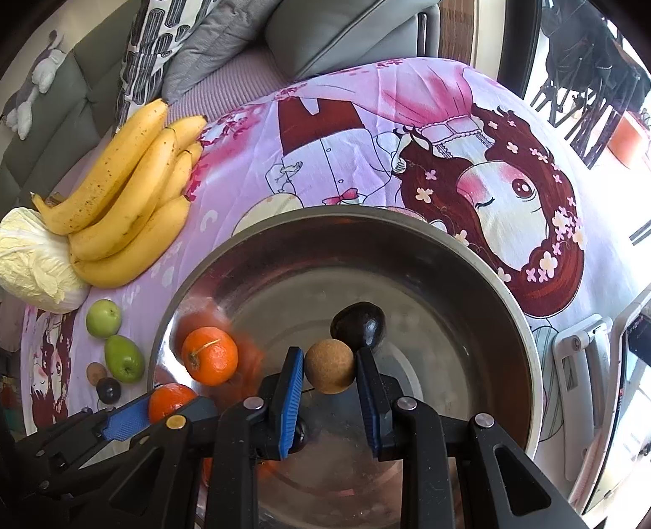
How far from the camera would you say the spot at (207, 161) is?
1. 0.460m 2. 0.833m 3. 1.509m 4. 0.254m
4
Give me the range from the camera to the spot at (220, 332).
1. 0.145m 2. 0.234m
1
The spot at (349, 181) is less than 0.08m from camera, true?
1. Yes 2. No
2
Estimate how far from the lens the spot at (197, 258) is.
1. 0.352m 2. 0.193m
2
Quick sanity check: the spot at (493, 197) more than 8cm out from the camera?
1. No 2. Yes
2
